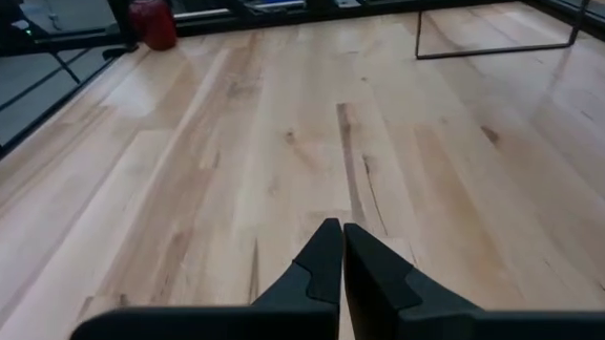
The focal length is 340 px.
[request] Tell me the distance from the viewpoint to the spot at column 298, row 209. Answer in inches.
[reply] The depth is 10.4 inches.
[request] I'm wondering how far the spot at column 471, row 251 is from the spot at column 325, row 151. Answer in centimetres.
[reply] Just about 15.2 centimetres.
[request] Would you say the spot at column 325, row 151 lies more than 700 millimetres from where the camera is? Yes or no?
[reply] no
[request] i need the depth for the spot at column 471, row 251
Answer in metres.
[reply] Its depth is about 0.216 metres.
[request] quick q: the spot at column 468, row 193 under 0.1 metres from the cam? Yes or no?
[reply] no
